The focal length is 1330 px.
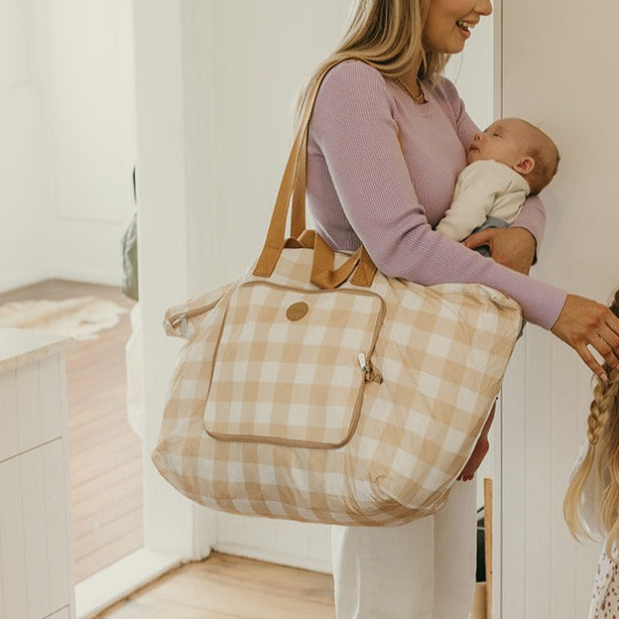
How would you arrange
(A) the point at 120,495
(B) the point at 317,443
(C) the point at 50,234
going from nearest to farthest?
(B) the point at 317,443, (A) the point at 120,495, (C) the point at 50,234

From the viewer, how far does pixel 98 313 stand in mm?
5913

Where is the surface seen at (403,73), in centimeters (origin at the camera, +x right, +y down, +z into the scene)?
(13, -33, 188)

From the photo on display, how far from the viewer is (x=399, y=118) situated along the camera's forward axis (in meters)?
1.86

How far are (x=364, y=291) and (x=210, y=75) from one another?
1.61 meters

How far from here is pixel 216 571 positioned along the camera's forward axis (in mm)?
3366

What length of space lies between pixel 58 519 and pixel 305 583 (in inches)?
47.7

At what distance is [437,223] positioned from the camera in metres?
1.92

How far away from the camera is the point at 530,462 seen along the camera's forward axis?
7.71 feet

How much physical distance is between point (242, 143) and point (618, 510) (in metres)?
1.59

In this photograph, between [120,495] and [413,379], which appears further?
[120,495]

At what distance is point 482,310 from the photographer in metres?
1.73

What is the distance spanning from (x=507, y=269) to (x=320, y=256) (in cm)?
26

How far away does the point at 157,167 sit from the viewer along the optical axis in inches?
130

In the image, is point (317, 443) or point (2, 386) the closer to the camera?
point (317, 443)

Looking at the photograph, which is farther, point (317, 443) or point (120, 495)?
point (120, 495)

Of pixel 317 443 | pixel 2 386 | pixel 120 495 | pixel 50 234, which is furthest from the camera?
pixel 50 234

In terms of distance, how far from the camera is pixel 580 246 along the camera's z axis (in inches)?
88.2

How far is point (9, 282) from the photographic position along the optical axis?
6.40 metres

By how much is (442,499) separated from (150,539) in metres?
1.86

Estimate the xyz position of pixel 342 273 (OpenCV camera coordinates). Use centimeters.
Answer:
(5, -5, 181)

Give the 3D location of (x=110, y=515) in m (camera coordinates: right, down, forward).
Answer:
(-0.56, 0.58, 3.78)

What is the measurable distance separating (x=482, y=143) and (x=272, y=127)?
1243 millimetres
